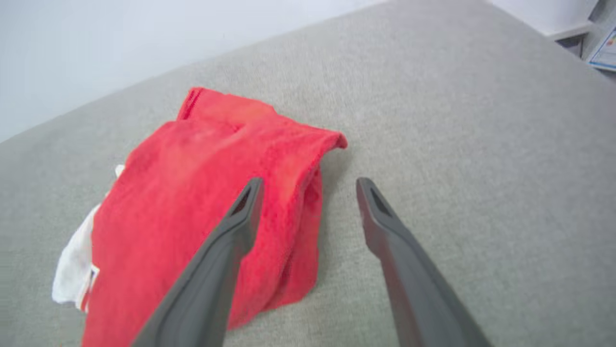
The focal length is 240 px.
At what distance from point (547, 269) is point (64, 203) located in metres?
0.426

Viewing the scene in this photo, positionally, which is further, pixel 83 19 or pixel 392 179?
pixel 83 19

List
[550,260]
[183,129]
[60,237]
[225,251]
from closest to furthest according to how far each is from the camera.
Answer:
[225,251] → [550,260] → [183,129] → [60,237]

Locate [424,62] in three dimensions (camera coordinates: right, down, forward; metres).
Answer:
(0.126, -0.115, 0.246)

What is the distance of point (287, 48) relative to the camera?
32.5 centimetres

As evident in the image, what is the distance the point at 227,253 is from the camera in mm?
71

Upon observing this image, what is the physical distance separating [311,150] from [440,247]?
0.340 ft

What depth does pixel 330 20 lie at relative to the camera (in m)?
0.356

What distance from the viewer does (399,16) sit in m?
0.316

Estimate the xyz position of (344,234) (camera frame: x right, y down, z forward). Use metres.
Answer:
(0.027, 0.045, 0.165)

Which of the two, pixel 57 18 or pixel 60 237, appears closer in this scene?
pixel 60 237

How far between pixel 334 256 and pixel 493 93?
20.2 cm

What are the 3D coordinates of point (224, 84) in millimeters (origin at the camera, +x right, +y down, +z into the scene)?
(-106, -112, 303)

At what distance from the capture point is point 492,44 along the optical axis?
0.246 meters

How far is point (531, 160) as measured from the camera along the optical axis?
0.541 feet

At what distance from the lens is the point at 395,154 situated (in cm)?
19.0

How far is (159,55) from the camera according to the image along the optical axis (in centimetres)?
53.7

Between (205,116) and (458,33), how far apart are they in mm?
302

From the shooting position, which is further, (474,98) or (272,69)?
(272,69)

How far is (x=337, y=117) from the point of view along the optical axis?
0.223 m

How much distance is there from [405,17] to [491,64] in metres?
0.142

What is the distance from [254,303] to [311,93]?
7.89 inches

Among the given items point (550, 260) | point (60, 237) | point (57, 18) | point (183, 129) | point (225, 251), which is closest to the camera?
point (225, 251)
